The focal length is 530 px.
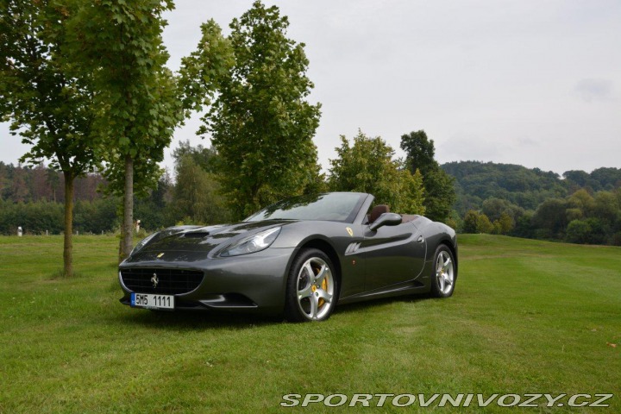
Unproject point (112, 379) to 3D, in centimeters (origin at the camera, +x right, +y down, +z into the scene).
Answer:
(-115, 100, 306)

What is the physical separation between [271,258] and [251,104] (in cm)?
785

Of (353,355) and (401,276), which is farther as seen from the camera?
(401,276)

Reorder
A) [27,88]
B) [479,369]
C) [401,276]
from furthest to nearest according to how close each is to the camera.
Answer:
[27,88], [401,276], [479,369]

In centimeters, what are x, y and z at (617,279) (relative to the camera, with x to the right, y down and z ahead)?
(785, 187, 1352)

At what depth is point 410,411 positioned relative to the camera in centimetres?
256

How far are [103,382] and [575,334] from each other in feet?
12.7

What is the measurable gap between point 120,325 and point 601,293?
8.28 metres

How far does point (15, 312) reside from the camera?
6.06 meters

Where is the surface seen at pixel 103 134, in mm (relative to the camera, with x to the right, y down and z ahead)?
(-4270, -1483, 10867)

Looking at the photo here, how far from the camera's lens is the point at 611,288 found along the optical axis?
10766 millimetres

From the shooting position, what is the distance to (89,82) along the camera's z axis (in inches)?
436

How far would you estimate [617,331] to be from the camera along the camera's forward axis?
192 inches

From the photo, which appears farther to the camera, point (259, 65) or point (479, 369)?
point (259, 65)

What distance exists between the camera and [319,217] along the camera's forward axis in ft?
19.7

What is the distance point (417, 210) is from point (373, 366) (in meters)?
40.5

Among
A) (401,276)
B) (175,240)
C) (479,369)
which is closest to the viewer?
(479,369)

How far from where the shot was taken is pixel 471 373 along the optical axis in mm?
3199

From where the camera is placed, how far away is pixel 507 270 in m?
16.6

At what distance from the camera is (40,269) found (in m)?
15.0

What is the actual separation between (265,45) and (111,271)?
719cm

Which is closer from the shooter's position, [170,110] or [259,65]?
[170,110]

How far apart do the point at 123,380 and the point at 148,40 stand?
20.1 ft
